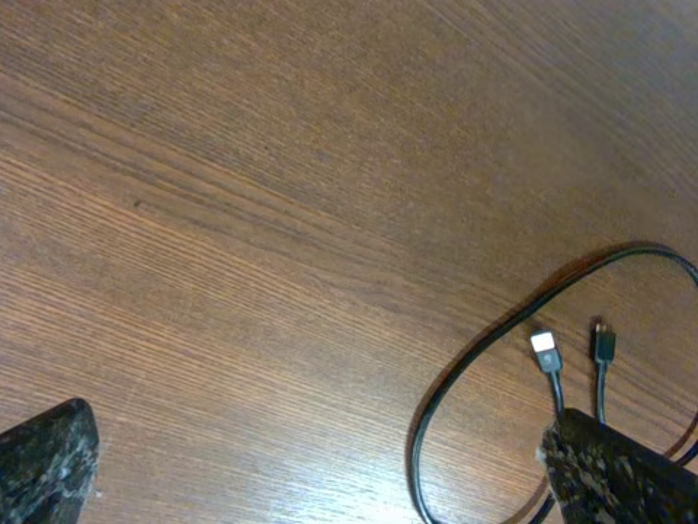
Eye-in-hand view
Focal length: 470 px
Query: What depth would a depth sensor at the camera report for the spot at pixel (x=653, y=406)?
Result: The distance between the lens and the spot at pixel (x=653, y=406) is 368 mm.
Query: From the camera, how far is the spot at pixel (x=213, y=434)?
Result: The estimated depth of the spot at pixel (x=213, y=434) from the camera is 242 mm.
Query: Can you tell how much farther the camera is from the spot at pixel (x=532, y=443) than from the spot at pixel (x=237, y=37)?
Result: Subtracting the depth of the spot at pixel (x=237, y=37) from that of the spot at pixel (x=532, y=443) gives 88 mm.
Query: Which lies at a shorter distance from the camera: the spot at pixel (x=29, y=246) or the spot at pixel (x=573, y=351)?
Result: In the depth comparison of the spot at pixel (x=29, y=246) and the spot at pixel (x=573, y=351), the closer one is the spot at pixel (x=29, y=246).
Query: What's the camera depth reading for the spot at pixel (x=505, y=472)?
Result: The spot at pixel (x=505, y=472) lies at roughly 317 mm from the camera.
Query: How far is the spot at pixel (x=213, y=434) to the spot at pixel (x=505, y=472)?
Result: Measured point to point, the spot at pixel (x=213, y=434) and the spot at pixel (x=505, y=472) are 197 mm apart.
